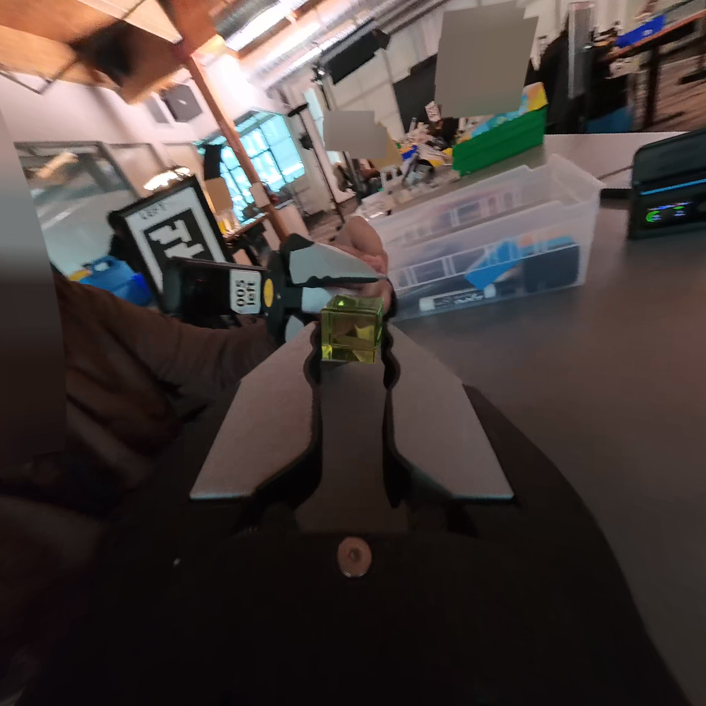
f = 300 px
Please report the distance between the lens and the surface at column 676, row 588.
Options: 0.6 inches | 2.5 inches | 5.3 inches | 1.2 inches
5.3 inches
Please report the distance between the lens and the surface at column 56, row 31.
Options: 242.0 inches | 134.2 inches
134.2 inches
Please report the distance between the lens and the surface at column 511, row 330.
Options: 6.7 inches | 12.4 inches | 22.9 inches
12.4 inches
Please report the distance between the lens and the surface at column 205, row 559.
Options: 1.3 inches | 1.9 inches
1.9 inches
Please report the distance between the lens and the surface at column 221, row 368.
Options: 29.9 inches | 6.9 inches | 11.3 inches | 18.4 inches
18.4 inches
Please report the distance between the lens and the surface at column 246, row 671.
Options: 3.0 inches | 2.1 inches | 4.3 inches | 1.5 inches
1.5 inches
